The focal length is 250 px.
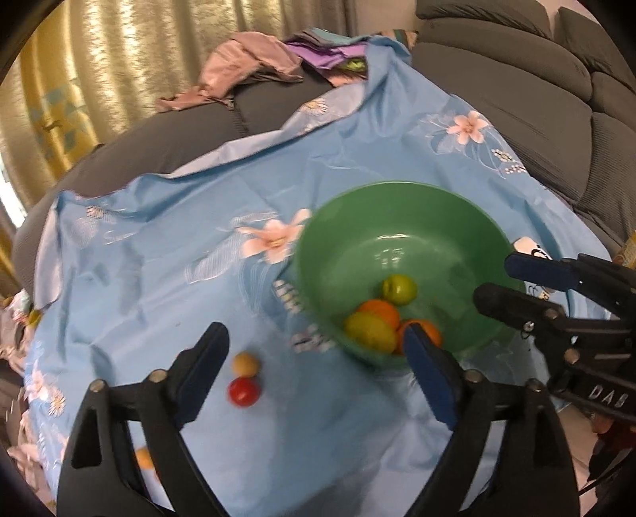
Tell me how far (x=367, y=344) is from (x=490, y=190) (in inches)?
16.22

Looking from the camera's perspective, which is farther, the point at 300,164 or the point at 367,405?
the point at 300,164

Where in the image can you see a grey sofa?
(517, 100)

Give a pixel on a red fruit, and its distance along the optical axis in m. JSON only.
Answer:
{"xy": [243, 392], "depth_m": 0.183}

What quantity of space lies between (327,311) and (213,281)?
15.0 cm

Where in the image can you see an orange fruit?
(144, 457)

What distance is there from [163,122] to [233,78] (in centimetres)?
19.1

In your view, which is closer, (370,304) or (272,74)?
(370,304)

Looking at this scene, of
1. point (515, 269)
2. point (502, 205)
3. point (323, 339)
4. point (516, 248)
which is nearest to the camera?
point (515, 269)

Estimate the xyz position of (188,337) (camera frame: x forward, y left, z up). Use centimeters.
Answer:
(24.6, 15.3, -9.1)

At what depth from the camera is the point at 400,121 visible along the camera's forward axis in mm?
549

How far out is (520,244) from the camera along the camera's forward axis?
0.850ft

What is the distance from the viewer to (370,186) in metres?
0.260

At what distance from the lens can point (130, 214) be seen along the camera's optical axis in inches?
15.42

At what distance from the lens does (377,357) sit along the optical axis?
14.0 centimetres

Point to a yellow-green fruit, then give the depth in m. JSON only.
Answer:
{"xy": [370, 330], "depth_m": 0.168}

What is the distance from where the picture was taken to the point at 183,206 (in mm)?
445

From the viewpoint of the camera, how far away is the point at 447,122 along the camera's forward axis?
49.7 centimetres

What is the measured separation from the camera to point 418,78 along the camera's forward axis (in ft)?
1.664

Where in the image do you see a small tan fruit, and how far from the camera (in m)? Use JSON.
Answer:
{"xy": [245, 364], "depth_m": 0.203}

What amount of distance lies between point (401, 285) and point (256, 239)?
0.596ft

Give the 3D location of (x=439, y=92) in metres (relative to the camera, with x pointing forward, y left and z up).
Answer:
(0.501, -0.338, 0.469)

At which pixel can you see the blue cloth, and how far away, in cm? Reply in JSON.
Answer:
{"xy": [159, 259], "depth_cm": 33.1}
